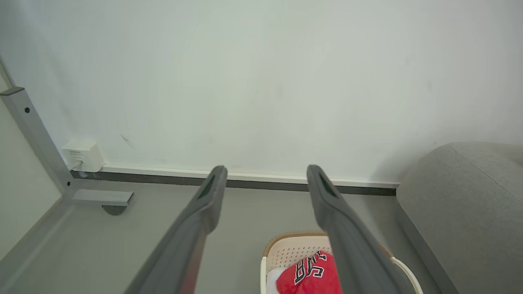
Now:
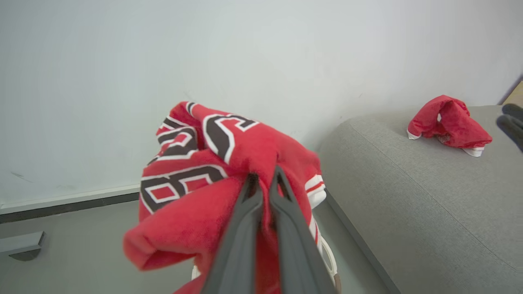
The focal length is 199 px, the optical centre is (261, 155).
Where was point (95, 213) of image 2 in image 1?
[174, 189]
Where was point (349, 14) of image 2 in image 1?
[466, 29]
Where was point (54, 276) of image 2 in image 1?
[132, 233]
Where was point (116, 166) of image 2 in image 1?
[202, 150]
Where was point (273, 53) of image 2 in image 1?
[375, 62]
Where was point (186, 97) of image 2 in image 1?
[279, 96]
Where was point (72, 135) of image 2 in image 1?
[178, 115]
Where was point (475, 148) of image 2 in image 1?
out of view
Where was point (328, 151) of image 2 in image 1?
[419, 175]
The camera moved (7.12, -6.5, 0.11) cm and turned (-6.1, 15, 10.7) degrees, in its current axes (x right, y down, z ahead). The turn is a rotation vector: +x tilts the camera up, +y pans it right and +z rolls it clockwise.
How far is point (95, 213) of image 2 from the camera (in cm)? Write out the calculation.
Same point in image 1: (174, 189)
Lens distortion: too large to triangulate
Estimated depth ≈ 63.2 cm
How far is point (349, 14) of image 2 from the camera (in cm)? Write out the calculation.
Same point in image 1: (466, 29)
Lens distortion: too large to triangulate
Estimated depth ≈ 54.0 cm
